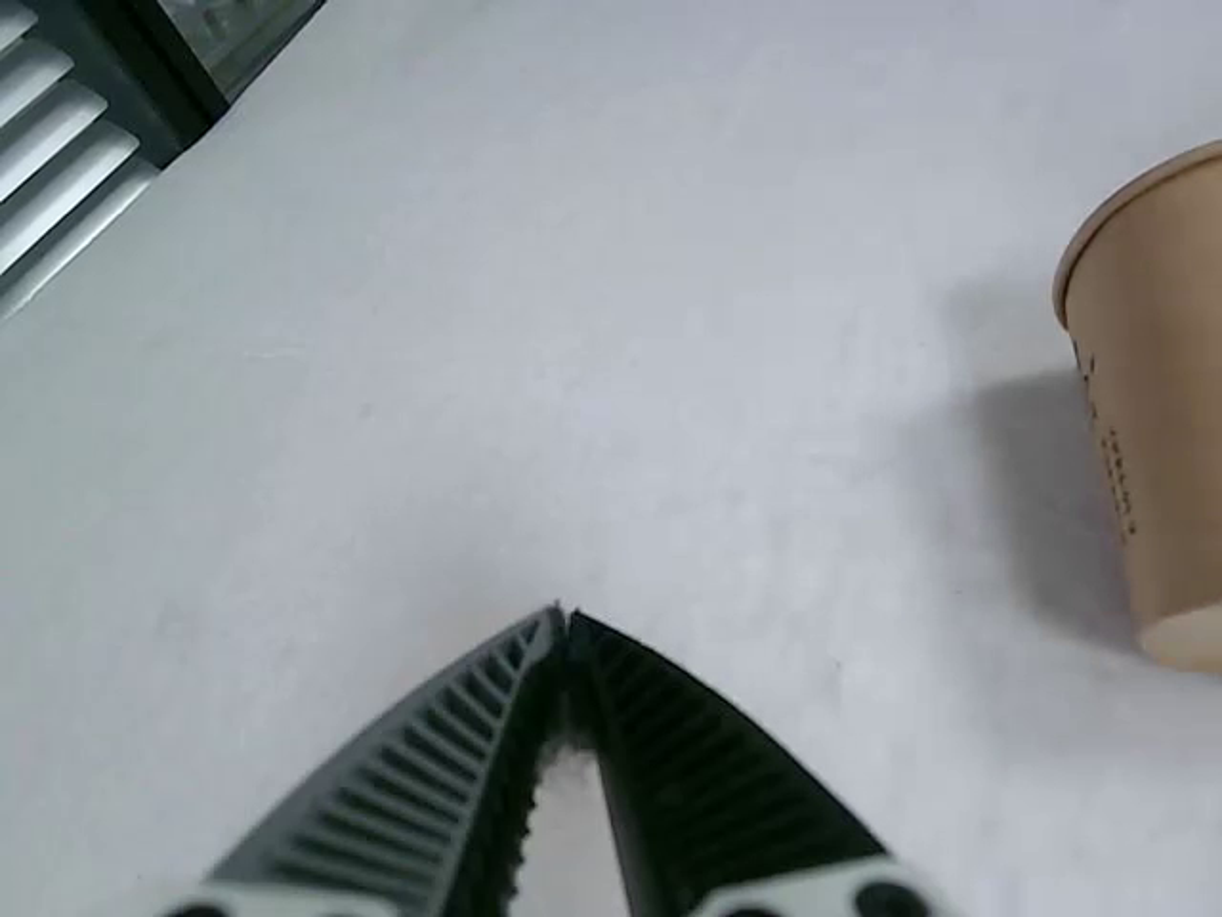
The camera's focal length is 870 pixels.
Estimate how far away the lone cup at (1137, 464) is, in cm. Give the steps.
Real size: about 8.0 cm
Opposite edges: (1137, 178), (1137, 627)
Size in pixels = 627 - 178 = 449 px
Distance = focal length * real size / size in pixels = 870 * 8.0 / 449 = 15.5 cm
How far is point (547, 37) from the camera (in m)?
0.312
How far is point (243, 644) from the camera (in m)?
0.214
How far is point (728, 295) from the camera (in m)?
0.235
